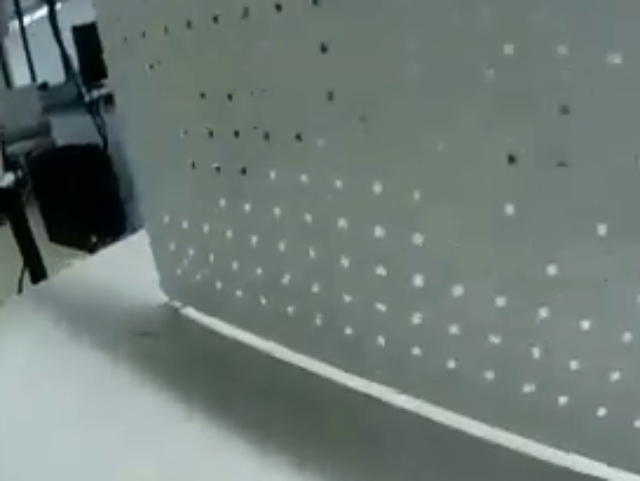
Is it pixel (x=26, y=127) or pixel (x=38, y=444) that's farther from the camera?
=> pixel (x=26, y=127)
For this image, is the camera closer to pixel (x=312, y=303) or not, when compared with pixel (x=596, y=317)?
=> no
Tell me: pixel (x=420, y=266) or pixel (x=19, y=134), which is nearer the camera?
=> pixel (x=420, y=266)
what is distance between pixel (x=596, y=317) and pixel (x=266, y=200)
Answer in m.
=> around 0.223m
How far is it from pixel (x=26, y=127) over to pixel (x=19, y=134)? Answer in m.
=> around 0.085m
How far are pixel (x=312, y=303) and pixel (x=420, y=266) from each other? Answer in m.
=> around 0.096m
